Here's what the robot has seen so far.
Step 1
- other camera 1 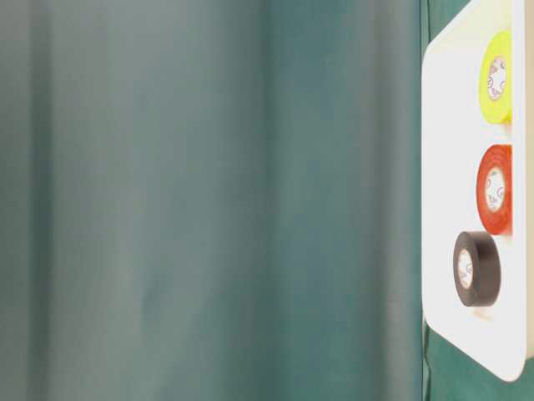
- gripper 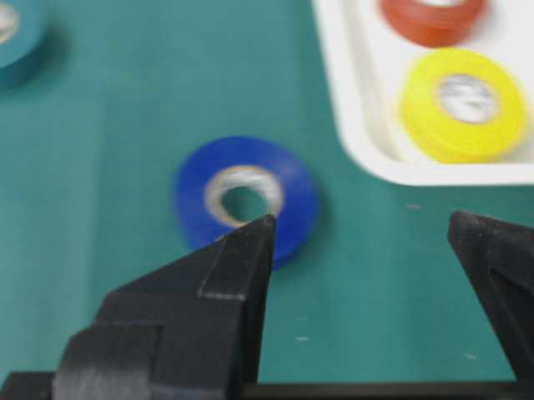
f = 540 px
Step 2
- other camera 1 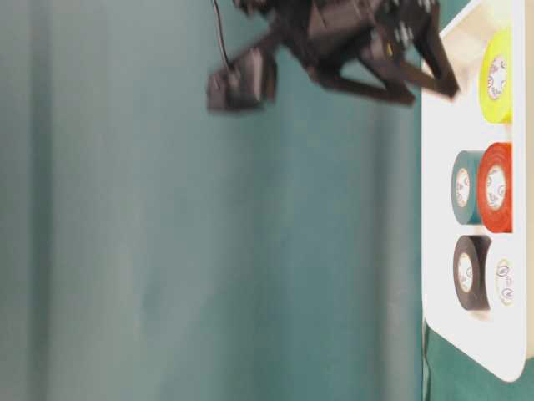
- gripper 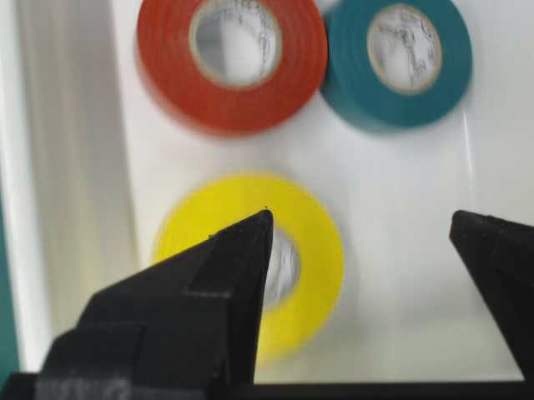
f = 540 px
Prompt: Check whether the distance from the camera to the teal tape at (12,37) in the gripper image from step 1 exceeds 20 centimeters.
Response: yes

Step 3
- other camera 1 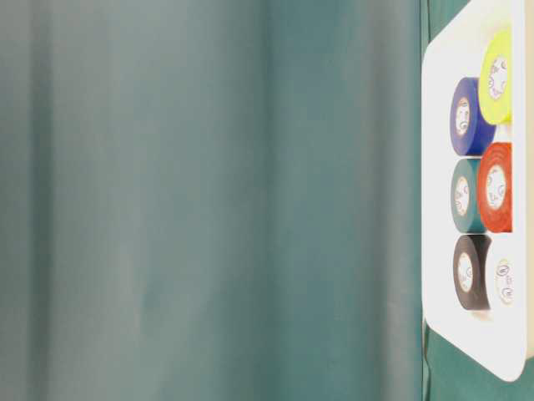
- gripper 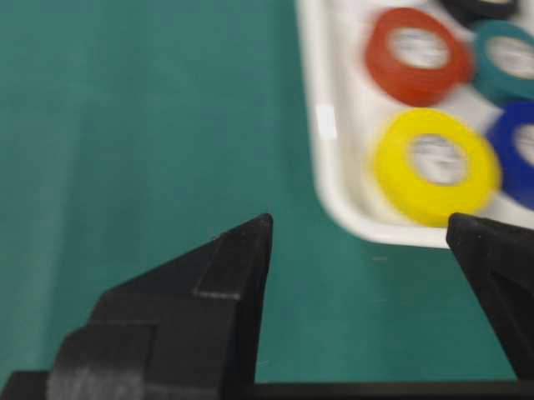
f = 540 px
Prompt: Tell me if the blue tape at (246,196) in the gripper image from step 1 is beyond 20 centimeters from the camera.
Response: yes

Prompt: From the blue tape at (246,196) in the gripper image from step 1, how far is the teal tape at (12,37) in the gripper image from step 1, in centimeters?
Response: 16.7

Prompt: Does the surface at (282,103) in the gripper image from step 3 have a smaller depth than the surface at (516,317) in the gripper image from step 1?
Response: no

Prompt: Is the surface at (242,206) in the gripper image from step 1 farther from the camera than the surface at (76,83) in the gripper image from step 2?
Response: yes

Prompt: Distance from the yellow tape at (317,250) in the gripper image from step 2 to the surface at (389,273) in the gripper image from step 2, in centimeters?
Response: 4.9

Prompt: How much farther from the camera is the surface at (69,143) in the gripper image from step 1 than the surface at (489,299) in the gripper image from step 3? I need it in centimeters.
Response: 16.2

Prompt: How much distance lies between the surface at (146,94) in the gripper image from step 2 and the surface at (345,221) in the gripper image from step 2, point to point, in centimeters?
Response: 10.1

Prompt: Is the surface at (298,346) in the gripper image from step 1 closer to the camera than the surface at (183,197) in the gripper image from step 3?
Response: yes

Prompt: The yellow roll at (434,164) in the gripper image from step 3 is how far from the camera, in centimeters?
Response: 35.0

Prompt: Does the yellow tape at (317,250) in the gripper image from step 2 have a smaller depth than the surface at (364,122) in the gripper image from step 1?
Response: yes

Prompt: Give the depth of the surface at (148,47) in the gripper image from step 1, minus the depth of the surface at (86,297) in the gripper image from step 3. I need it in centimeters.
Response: 7.2

